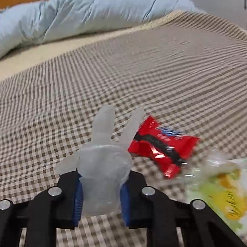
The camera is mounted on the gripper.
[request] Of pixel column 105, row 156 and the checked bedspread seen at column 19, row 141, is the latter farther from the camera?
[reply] yes
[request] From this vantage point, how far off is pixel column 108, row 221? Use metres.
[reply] 0.186 m
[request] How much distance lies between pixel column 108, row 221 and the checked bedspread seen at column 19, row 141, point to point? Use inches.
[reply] 9.6 in
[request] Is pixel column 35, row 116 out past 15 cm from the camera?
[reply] yes
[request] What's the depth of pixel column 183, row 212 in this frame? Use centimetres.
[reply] 6.9 cm
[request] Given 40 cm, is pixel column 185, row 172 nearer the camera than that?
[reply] yes
